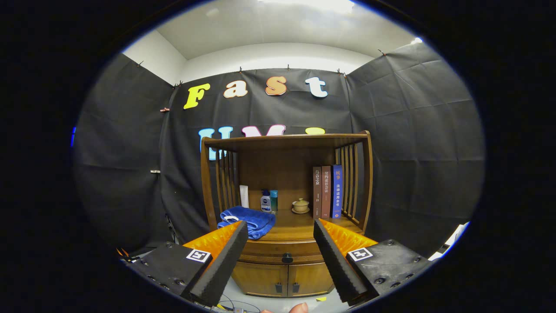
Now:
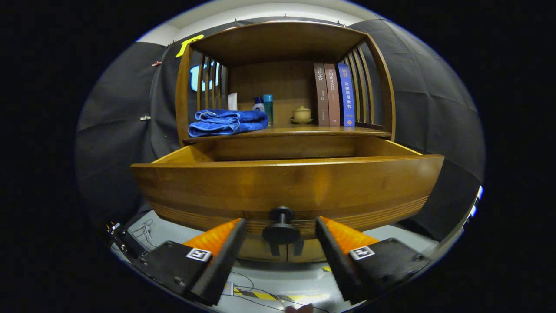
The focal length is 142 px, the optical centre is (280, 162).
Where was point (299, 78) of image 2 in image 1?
[299, 169]
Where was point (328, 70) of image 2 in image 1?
[324, 173]
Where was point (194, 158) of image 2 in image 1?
hidden
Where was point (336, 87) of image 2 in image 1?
[329, 188]
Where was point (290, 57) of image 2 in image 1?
[293, 150]
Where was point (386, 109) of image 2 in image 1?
[363, 216]
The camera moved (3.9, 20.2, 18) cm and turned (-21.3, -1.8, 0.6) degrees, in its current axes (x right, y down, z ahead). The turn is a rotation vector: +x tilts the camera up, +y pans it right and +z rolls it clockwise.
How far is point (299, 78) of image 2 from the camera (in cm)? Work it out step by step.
Match in image 1: (299, 169)
Lens distortion: too large to triangulate
Depth ~ 53.8 cm
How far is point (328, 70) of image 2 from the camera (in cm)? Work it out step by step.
Match in image 1: (324, 173)
Lens distortion: too large to triangulate
Depth ~ 36.9 cm
